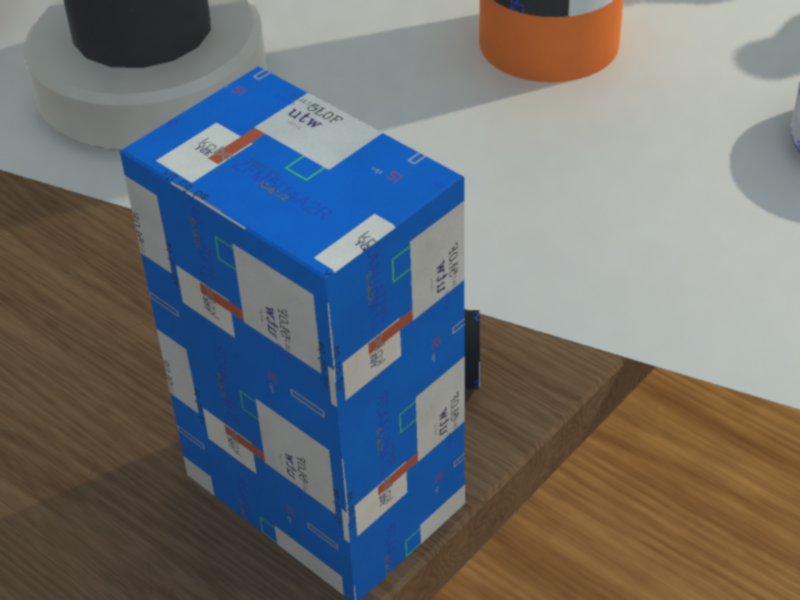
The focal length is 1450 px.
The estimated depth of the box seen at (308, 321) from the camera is 43.7cm.
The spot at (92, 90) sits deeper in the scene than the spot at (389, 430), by 22.0cm.
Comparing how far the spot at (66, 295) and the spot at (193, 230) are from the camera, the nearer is the spot at (193, 230).
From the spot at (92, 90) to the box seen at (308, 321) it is 31.6cm.
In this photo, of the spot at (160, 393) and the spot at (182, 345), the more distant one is the spot at (160, 393).
